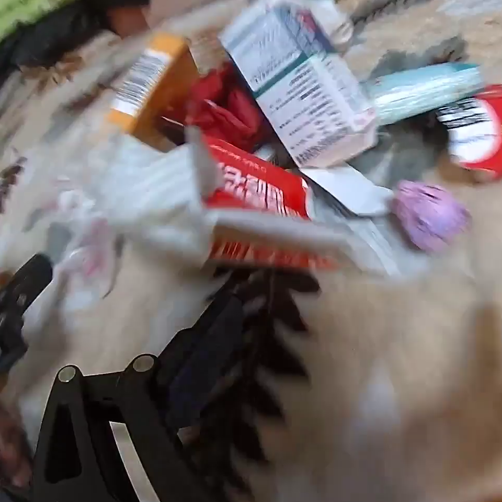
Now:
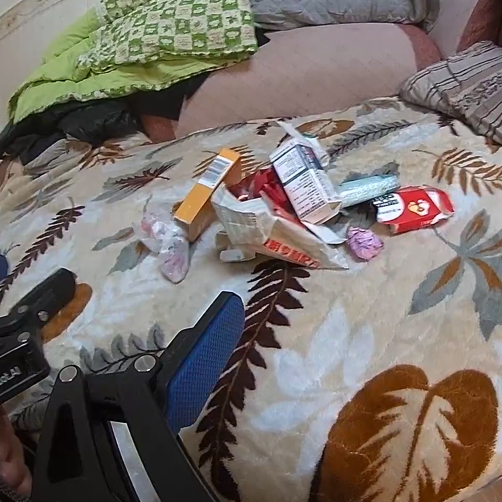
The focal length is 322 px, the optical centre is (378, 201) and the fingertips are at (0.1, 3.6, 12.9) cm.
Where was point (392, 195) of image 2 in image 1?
[473, 104]
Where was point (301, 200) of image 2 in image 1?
[298, 125]
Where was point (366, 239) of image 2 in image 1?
[436, 213]
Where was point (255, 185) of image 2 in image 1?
[195, 104]
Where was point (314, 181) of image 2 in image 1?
[322, 84]
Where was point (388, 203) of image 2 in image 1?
[466, 120]
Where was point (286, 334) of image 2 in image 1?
[279, 441]
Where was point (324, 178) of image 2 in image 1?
[342, 73]
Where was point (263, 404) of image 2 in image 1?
out of view
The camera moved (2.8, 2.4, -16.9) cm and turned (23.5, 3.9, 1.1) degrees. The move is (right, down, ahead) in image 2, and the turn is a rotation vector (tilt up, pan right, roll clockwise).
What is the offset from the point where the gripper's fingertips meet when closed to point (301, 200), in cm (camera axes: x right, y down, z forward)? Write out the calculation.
Match in image 1: (298, 125)
Lens distortion: small
With the camera's turn undone = (298, 125) rotated by (-23.5, -3.9, -1.1) degrees = (275, 261)
Disparity in y = 261 − 200 = 61 px
Pixels from centre = 261 − 201 = 60 px
Depth = (focal length × move down − pixels from centre × move ahead) / disparity = (322 × 2.4 − 60 × (-16.9)) / 61 = (772.8 − (-1014)) / 61 = 1786.8 / 61 = 29.3 cm
Right of the camera ≈ -7.1 cm
Down from the camera ≈ -0.2 cm
Offset = (right, down, depth) − fingertips = (-7.1, -0.2, 29.3) − (0.1, 3.6, 12.9) = (-7.2, -3.8, 16.4) cm
Between the fingers? no
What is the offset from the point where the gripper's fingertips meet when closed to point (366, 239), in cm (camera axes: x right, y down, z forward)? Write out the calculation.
Match in image 1: (436, 213)
Lens distortion: small
With the camera's turn undone = (436, 213) rotated by (-23.5, -3.9, -1.1) degrees = (420, 354)
Disparity in y = 354 − 239 = 115 px
Pixels from centre = 354 − 201 = 153 px
Depth = (focal length × move down − pixels from centre × move ahead) / disparity = (322 × 2.4 − 153 × (-16.9)) / 115 = (772.8 − (-2585.7)) / 115 = 3358.5 / 115 = 29.2 cm
Right of the camera = (x − centre x) × depth / focal length = (366 − 378) × 29.2 / 322 = -1.1 cm
Down from the camera = (y − centre y) × depth / focal length = (239 − 201) × 29.2 / 322 = 3.4 cm
Offset = (right, down, depth) − fingertips = (-1.1, 3.4, 29.2) − (0.1, 3.6, 12.9) = (-1.2, -0.2, 16.3) cm
Between the fingers? no
